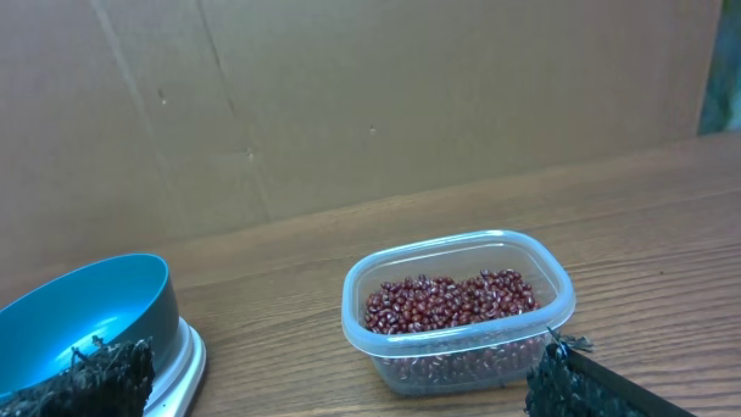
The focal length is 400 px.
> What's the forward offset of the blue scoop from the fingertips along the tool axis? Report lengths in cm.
Roughly 24.8 centimetres.
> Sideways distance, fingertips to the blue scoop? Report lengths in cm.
That's 23.8 centimetres left.
